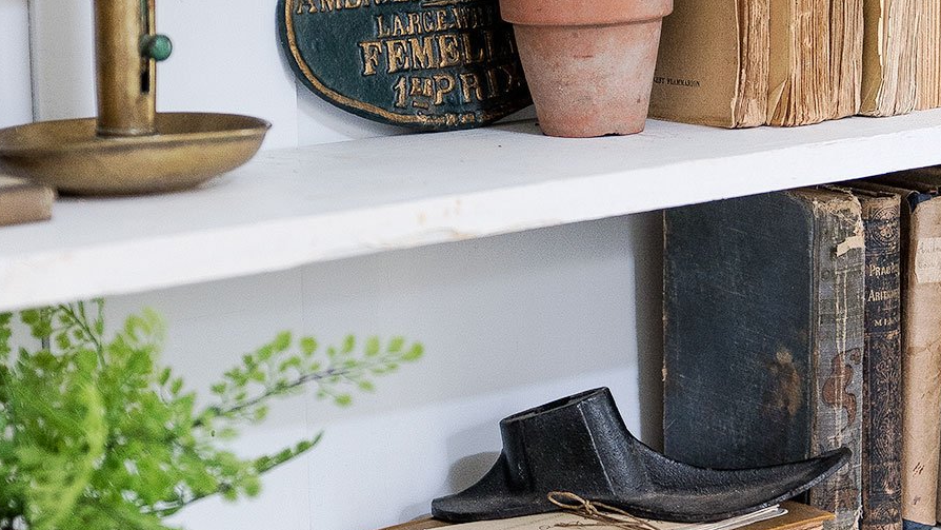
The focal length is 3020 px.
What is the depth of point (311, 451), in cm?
146.7
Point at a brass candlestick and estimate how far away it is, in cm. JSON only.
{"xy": [126, 57], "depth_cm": 129.9}
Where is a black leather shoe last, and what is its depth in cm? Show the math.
Pixel: (615, 470)
Edge pixels: (433, 504), (838, 466)
Size in pixels = sqrt((838 - 433)^2 + (504 - 466)^2) = 407 px
Actual size ≈ 19.7 cm
Distance from the camera = focal length * actual size / size in pixels = 3020 * 19.7 / 407 = 146.2 cm
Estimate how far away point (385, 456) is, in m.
1.496
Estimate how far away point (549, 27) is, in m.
1.405
